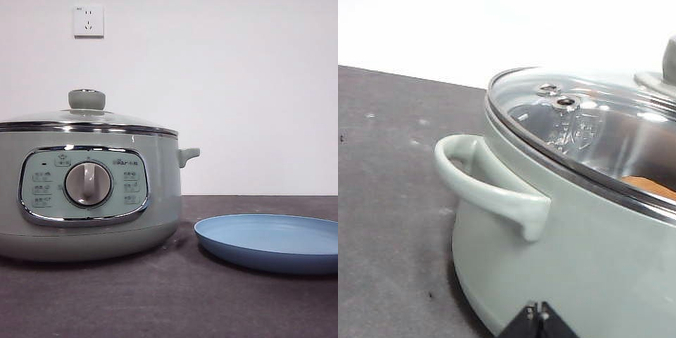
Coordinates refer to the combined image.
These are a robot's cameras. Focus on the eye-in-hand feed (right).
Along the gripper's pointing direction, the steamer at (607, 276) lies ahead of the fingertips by 66 mm.
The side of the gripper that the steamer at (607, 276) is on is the right.
